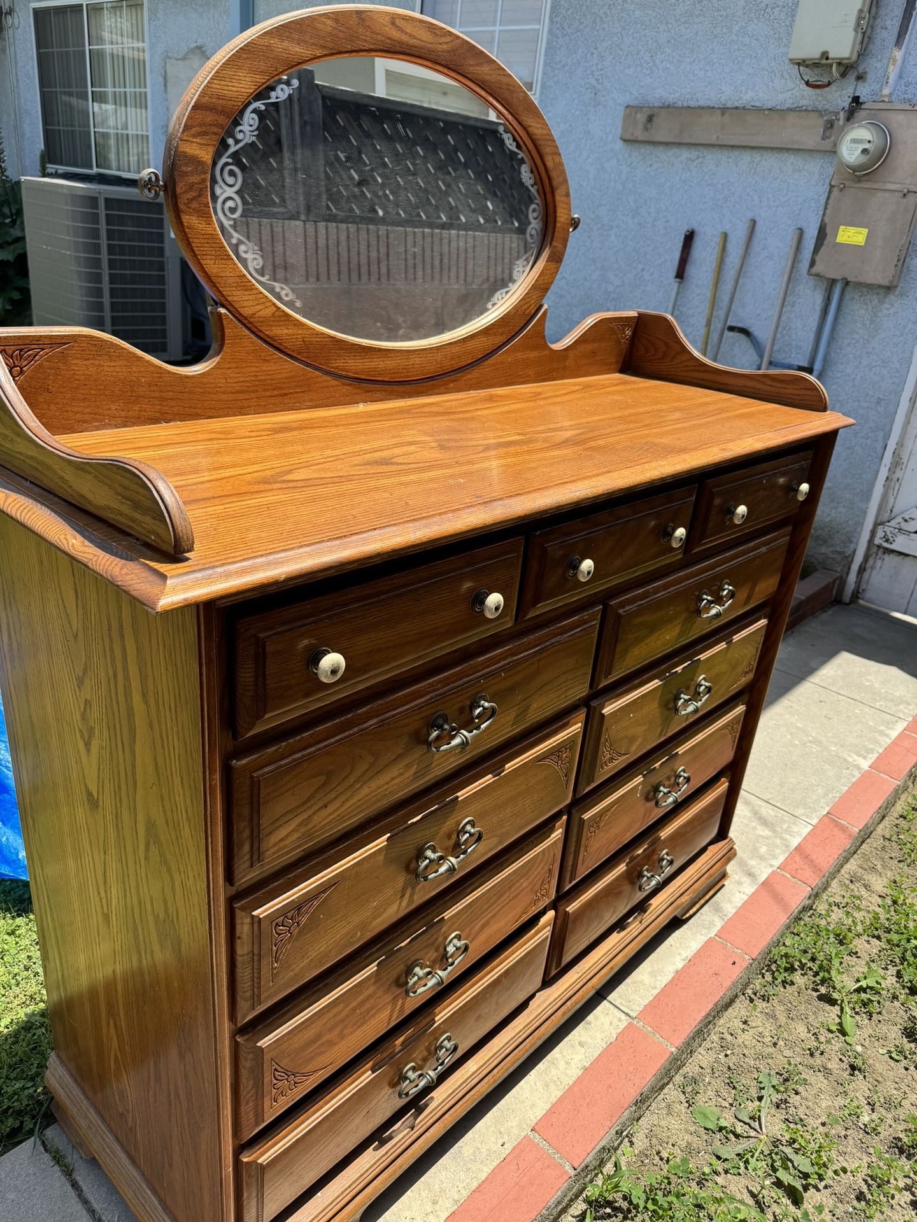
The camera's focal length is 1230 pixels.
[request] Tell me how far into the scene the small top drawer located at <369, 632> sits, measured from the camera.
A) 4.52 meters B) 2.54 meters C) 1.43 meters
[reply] C
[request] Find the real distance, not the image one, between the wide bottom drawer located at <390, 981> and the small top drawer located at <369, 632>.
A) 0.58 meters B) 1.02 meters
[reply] A
